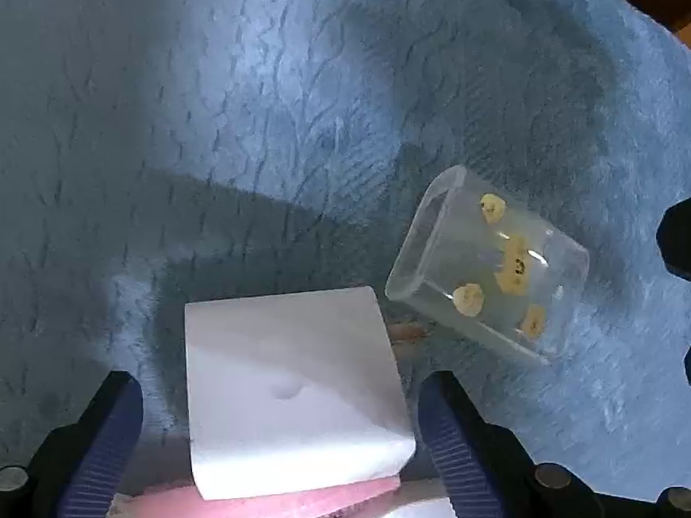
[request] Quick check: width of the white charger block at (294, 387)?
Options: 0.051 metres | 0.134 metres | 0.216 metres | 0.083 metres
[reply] 0.051 metres
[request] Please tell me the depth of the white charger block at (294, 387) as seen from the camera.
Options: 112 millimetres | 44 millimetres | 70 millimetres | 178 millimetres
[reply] 112 millimetres
